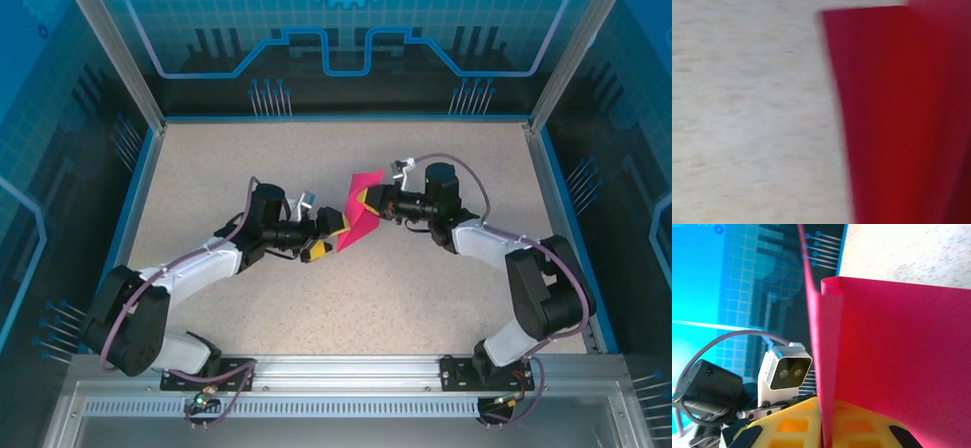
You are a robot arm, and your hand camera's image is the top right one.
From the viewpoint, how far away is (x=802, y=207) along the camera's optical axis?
354mm

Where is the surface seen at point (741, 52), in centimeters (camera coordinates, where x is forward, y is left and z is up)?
(26.8, 4.7, 3.6)

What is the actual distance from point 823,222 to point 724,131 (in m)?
0.159

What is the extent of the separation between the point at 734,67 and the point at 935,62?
0.622 feet

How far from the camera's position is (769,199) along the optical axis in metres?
0.316

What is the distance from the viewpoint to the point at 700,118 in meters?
0.250

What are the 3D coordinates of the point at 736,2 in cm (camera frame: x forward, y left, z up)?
(25.7, 4.8, 6.3)

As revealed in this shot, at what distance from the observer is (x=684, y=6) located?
22.9cm

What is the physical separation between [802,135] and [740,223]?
0.261 feet

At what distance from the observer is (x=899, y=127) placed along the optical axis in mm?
97

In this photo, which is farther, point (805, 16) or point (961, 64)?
point (805, 16)

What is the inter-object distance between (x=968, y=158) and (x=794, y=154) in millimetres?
262

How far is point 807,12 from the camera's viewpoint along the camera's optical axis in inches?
12.49

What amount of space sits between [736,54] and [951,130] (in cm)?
20.1

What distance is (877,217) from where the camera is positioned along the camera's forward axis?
0.094 metres

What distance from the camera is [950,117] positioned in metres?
0.083

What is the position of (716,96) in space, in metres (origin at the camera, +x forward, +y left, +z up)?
(0.257, 0.058, 0.009)

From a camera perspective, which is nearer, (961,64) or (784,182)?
(961,64)

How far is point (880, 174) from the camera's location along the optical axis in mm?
95

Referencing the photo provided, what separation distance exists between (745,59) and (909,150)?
19.4 cm
